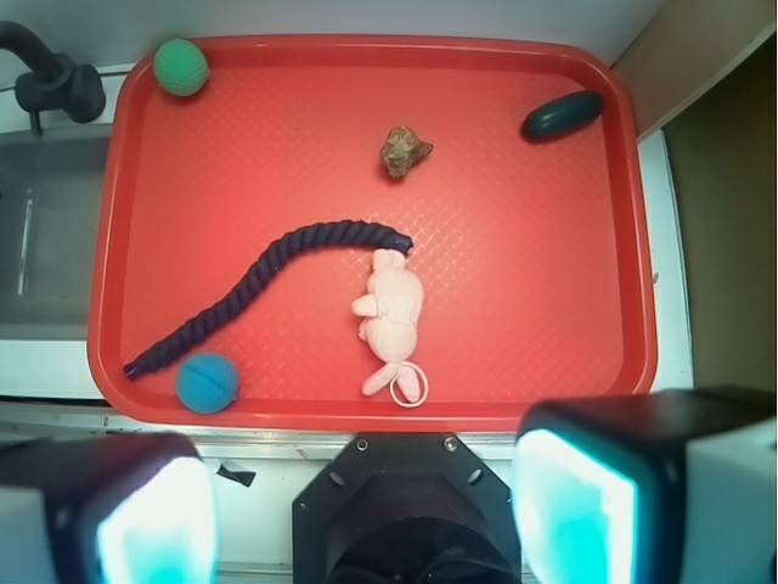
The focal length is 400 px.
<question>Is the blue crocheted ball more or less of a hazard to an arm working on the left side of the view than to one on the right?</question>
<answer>More.</answer>
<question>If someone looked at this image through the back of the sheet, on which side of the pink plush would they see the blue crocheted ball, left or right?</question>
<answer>Right.</answer>
